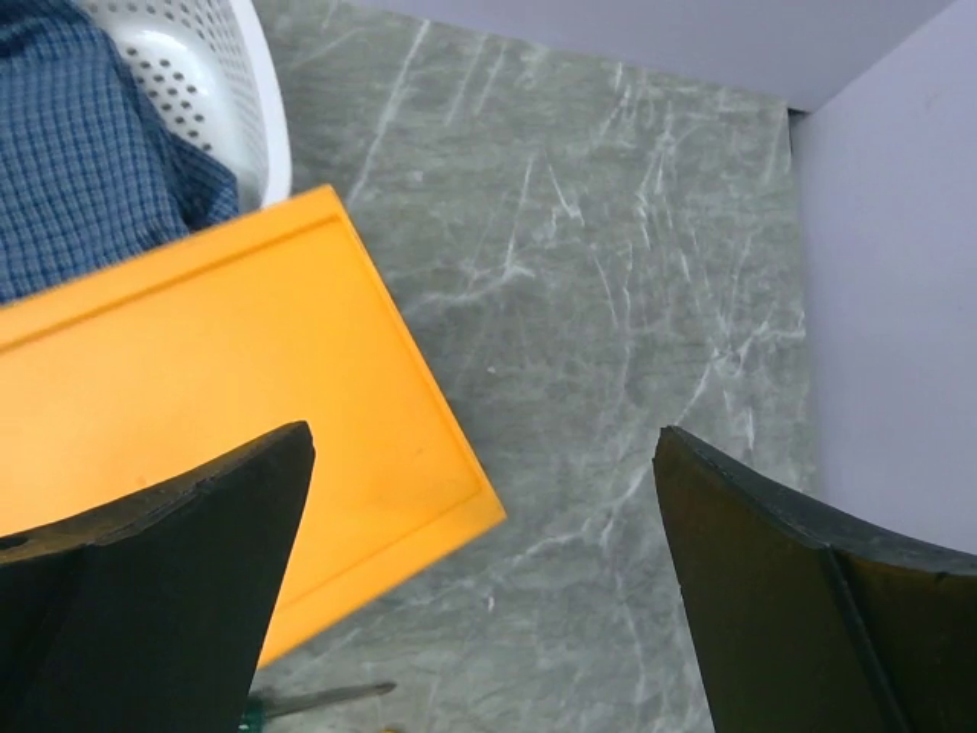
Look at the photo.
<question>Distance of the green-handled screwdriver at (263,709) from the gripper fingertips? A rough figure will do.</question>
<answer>29 cm.</answer>
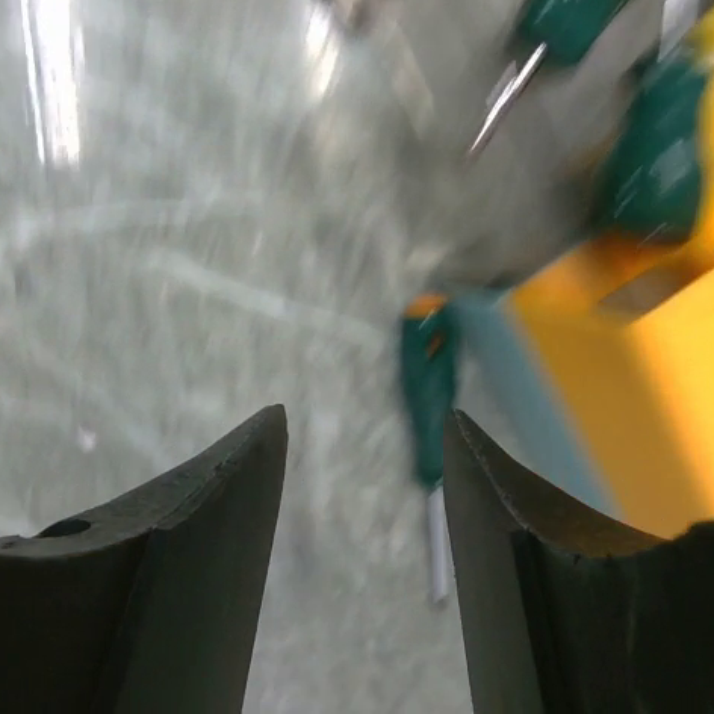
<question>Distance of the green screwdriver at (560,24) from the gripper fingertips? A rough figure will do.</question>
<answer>12 cm.</answer>
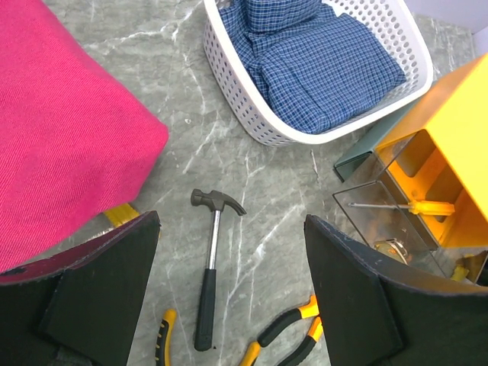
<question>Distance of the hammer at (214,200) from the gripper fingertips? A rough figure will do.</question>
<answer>19 cm.</answer>
